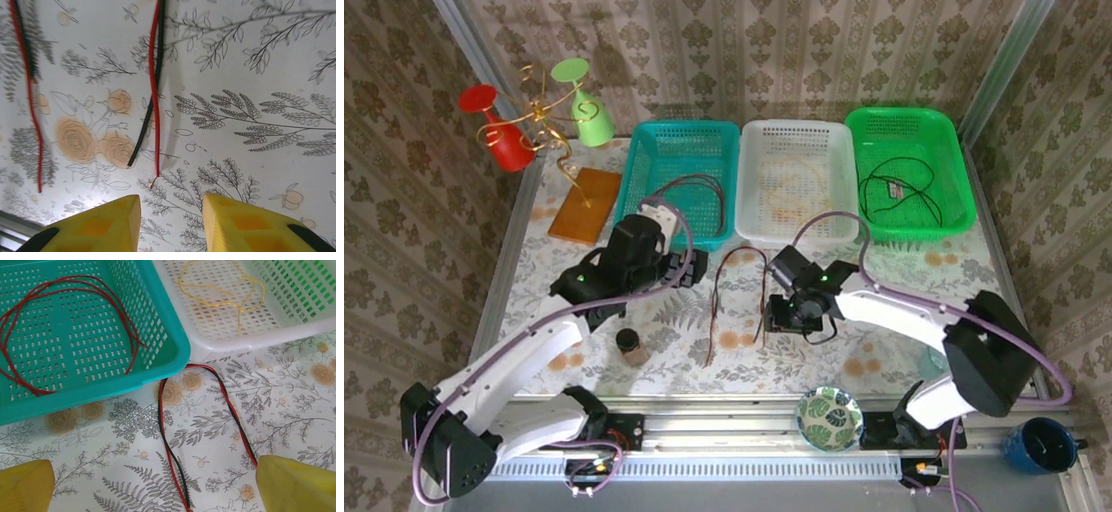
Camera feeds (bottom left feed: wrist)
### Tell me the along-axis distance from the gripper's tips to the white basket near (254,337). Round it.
0.18 m

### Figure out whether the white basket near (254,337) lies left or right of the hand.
right

